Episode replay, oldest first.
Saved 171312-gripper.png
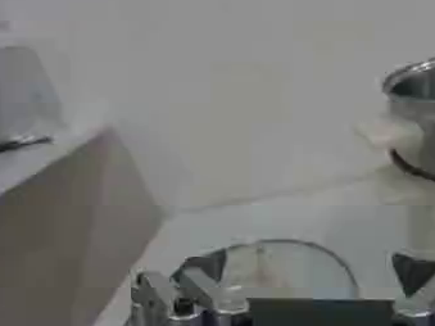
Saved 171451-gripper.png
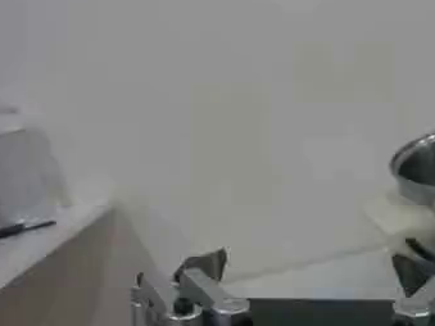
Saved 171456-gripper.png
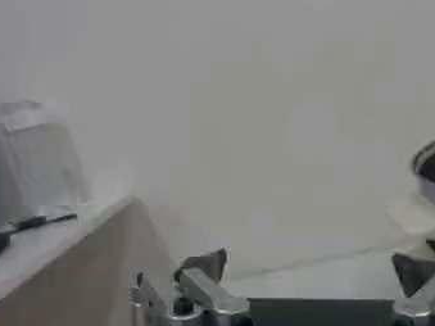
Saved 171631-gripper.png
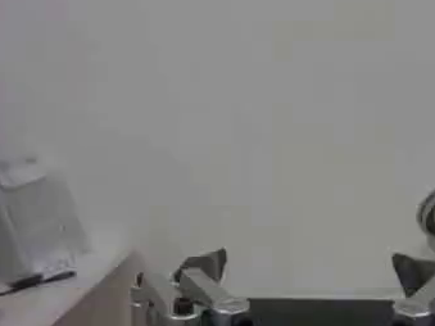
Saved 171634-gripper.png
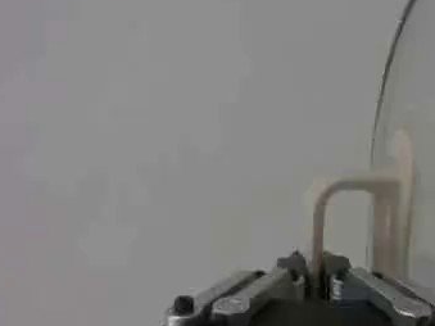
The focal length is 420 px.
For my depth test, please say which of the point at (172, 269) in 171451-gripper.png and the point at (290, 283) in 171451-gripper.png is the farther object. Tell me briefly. The point at (172, 269) in 171451-gripper.png.
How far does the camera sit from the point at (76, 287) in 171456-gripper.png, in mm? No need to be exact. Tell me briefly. Depth: 932 mm.
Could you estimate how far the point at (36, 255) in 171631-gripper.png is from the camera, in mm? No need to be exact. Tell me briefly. Maybe 814 mm.
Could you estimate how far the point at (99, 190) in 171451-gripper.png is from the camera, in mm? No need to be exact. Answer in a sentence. It's roughly 829 mm from the lens.
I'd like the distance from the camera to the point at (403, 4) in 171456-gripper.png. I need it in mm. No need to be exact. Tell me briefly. Close to 606 mm.
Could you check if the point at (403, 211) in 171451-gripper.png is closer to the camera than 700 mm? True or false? True
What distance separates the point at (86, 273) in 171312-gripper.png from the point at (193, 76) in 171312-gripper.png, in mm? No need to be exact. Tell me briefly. Close to 518 mm.
